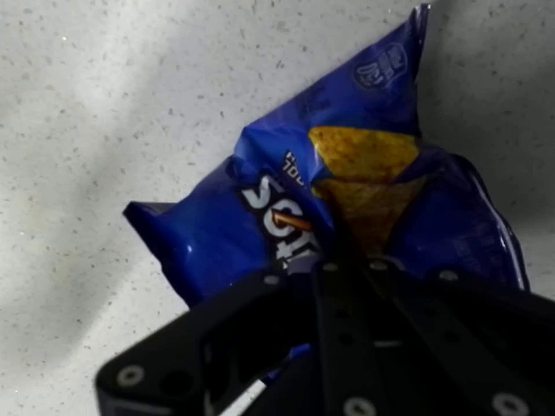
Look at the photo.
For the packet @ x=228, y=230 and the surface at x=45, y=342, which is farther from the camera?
The surface at x=45, y=342 is further away.

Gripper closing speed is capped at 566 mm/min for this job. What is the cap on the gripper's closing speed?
566 mm/min

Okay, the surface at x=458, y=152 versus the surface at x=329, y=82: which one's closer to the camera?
The surface at x=329, y=82 is closest.

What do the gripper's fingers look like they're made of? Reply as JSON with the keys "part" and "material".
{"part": "gripper fingers", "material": "black plastic"}

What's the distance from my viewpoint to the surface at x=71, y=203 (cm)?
About 20.9 centimetres from the camera.

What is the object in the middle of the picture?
a blue bag of chips

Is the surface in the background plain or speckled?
The surface is pale with small dark speckles.

